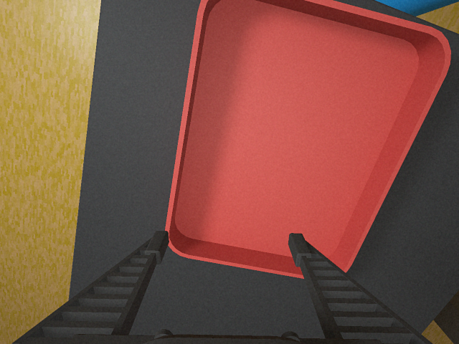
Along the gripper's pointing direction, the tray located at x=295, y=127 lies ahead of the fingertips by 19 cm.
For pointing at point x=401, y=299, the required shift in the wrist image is down.
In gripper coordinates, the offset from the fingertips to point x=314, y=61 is 10 cm right, 10 cm up and 19 cm forward.
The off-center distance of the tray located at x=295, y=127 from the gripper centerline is 8 cm right.
